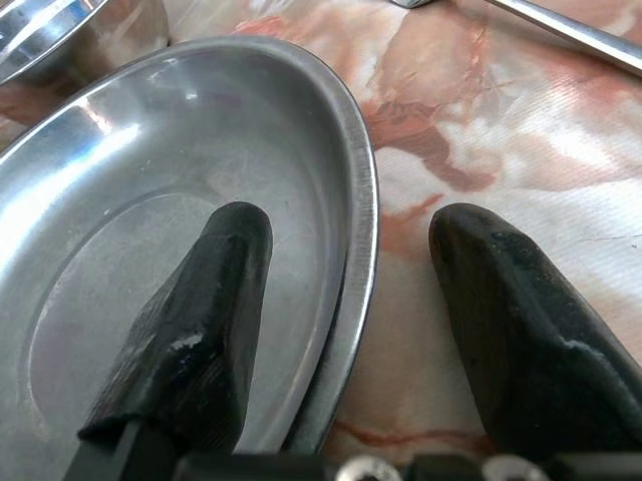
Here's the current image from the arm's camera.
Input: How far back from the lens is pixel column 310, row 305?
Output: 10.5 centimeters
Input: Distance of pixel column 473, row 218 from the lens?
Output: 8.0 centimeters
Input: Guess how far pixel column 574, row 265 is from the lens.
Output: 9.2 centimeters
Input: distance camera pixel column 158, row 269
Output: 14.8 centimeters
